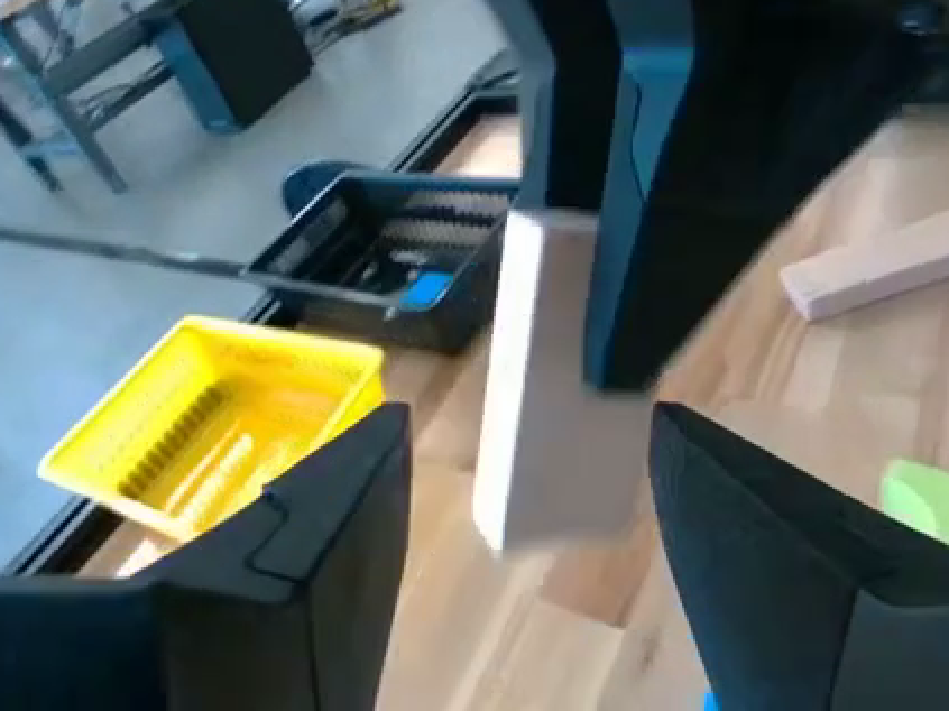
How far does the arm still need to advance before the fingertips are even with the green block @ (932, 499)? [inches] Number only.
4.3
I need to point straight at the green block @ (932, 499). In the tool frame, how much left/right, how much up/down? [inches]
right 5.6, then down 3.3
